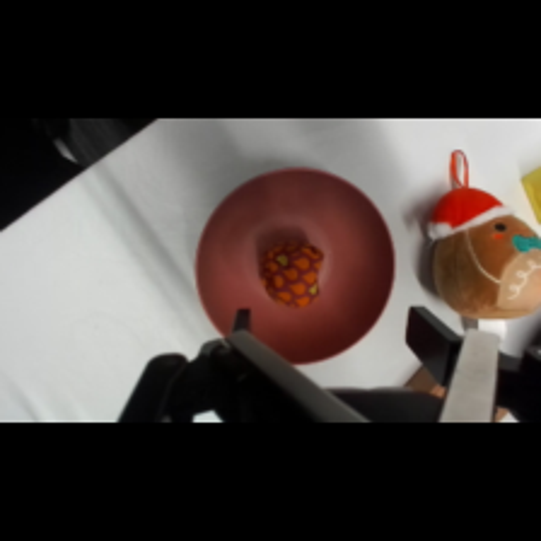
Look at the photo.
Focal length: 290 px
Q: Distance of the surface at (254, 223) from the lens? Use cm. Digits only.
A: 29.8
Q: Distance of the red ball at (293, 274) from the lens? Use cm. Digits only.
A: 26.6
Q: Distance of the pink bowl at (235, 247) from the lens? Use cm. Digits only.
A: 29.9
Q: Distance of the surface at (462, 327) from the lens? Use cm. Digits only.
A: 33.5
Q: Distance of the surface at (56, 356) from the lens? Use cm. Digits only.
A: 32.6
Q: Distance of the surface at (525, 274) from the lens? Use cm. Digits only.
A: 24.0
